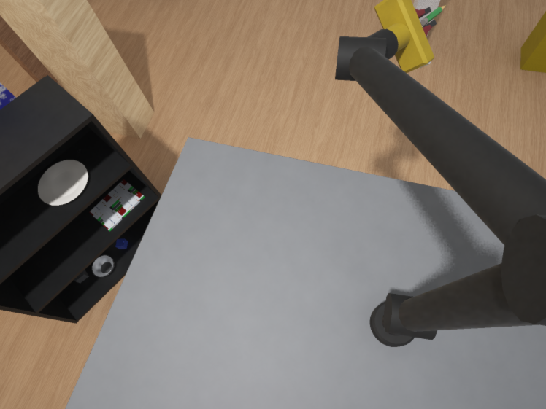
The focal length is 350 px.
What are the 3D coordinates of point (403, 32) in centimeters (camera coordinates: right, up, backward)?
(20.3, 26.9, -55.6)

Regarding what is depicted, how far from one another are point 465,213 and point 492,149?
54.4cm

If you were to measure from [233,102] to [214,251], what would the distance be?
1.490 m

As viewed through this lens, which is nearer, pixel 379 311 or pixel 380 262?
pixel 379 311

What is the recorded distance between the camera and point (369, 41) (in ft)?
1.637

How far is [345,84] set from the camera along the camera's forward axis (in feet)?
6.735

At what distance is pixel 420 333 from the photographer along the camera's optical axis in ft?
1.715

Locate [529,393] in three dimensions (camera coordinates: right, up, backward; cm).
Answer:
(43.5, -32.1, -60.5)

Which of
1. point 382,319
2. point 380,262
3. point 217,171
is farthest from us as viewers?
point 217,171

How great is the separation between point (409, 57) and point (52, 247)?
1501 millimetres

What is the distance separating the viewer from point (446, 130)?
29.8 cm

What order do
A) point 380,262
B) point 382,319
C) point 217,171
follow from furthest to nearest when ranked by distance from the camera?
point 217,171 → point 380,262 → point 382,319

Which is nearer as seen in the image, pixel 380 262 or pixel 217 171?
pixel 380 262

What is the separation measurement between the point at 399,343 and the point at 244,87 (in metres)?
1.802

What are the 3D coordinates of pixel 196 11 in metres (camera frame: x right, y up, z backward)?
(-0.527, 1.334, -2.428)

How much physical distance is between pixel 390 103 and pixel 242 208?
470 millimetres

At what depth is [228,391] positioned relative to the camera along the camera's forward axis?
64.4 centimetres

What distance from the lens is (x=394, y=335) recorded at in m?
0.617

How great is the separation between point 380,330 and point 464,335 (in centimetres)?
16.0

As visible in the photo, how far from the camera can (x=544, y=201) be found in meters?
0.214

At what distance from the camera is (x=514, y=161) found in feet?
0.813

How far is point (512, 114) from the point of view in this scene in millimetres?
1873

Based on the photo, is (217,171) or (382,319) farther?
(217,171)
